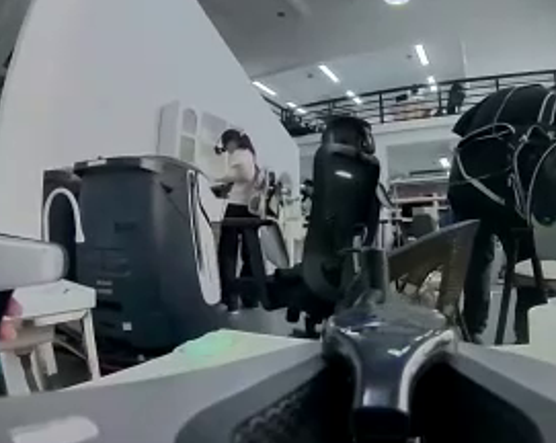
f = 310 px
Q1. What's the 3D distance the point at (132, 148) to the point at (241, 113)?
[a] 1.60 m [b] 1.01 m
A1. a

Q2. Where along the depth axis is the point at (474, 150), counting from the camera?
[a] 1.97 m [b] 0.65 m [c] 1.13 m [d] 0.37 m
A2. c

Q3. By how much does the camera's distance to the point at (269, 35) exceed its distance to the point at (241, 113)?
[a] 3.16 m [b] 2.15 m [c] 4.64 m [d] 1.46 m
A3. a

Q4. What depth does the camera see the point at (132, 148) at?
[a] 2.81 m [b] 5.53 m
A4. a

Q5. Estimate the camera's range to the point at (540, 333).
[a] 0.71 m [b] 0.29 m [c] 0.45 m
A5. b

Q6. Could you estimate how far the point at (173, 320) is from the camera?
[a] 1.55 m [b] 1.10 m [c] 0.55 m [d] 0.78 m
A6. a

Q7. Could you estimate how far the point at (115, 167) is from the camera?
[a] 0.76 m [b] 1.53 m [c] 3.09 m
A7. b

